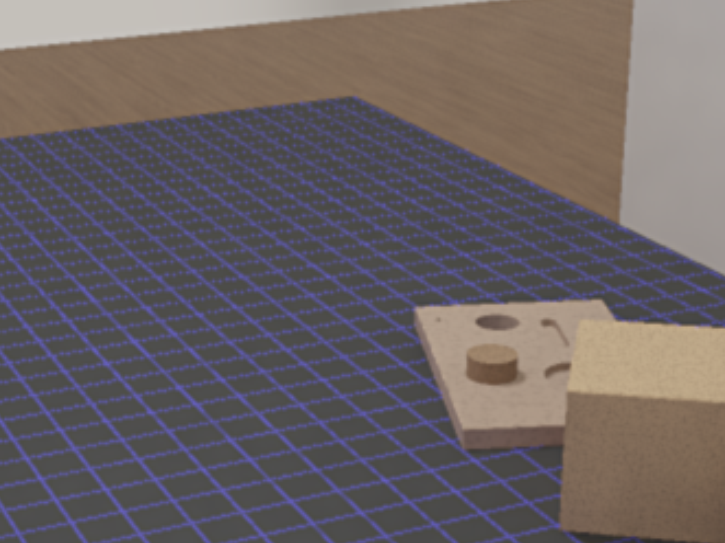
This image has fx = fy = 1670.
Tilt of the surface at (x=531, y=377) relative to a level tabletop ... 1 degree
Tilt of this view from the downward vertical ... 70 degrees
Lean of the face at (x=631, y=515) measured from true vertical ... 0 degrees
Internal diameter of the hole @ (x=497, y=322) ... 26 mm
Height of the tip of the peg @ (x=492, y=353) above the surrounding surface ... 13 mm
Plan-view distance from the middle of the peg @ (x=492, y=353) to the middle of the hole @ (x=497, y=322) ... 79 mm
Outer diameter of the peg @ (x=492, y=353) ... 28 mm
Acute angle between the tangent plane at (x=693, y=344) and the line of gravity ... 90 degrees
